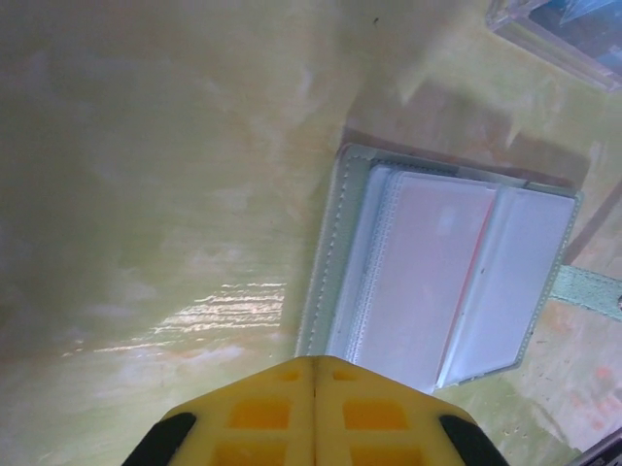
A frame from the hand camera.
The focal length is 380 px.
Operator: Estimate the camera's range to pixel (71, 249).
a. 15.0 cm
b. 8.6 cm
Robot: b
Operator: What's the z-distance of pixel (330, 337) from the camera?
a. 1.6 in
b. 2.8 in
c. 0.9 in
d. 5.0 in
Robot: d
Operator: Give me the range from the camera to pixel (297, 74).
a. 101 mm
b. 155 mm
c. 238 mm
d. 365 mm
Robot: a
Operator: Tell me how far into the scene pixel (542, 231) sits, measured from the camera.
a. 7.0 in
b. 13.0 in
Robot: a
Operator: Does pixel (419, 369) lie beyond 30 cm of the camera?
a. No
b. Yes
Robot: a
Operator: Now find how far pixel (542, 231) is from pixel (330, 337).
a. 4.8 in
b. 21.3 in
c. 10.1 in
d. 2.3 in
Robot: a
